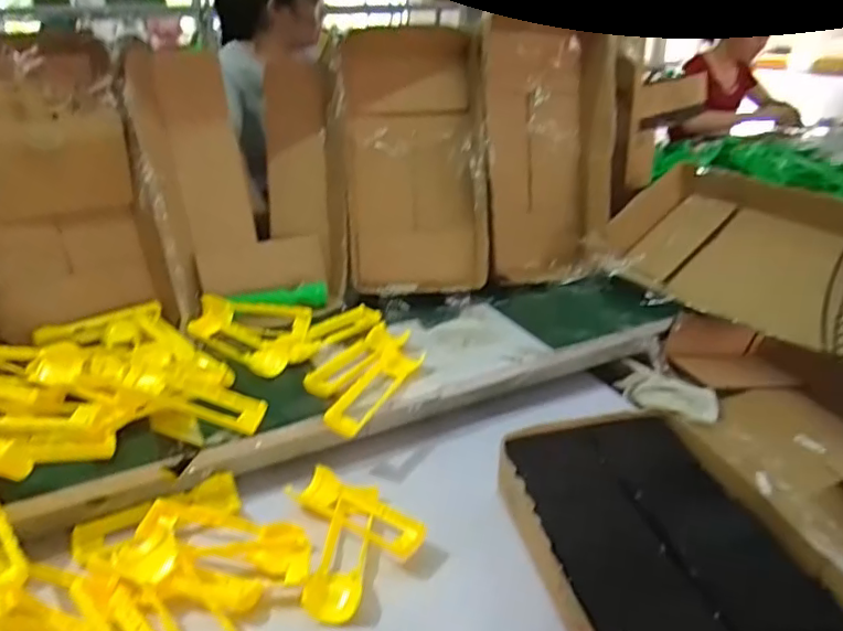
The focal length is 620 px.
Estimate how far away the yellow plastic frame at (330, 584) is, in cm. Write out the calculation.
Edge pixels: (370, 515), (326, 624)
Actual size ≈ 11.5 cm
Size in pixels = sqrt((370 - 326)^2 + (624 - 515)^2) = 118 px
Depth = focal length * actual size / size in pixels = 620 * 11.5 / 118 = 60.4 cm
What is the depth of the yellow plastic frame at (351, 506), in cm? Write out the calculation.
Edge pixels: (309, 483), (422, 544)
Actual size ≈ 13.6 cm
Size in pixels = sqrt((422 - 309)^2 + (544 - 483)^2) = 128 px
Depth = focal length * actual size / size in pixels = 620 * 13.6 / 128 = 65.9 cm
